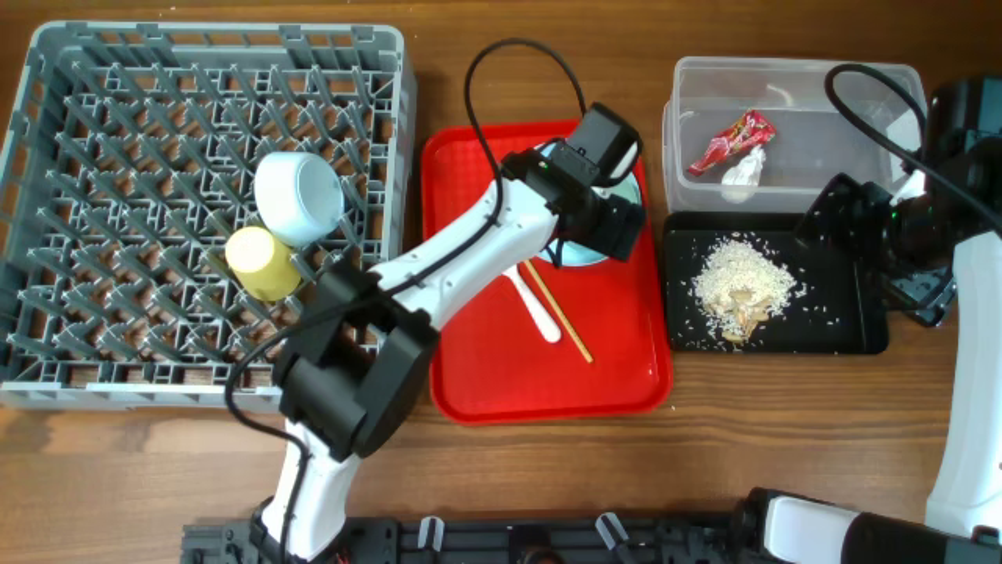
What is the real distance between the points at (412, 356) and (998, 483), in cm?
34.3
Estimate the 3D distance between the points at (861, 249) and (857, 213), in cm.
3.1
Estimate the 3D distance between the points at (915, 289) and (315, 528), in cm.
55.3
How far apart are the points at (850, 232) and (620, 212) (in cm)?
24.4
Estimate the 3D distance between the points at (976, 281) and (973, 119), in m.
0.129
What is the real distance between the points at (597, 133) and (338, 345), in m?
0.311
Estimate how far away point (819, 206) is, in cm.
62.3
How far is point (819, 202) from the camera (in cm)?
62.3
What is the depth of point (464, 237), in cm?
54.2
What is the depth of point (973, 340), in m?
0.430
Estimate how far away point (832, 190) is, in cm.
62.5
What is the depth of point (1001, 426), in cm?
39.5
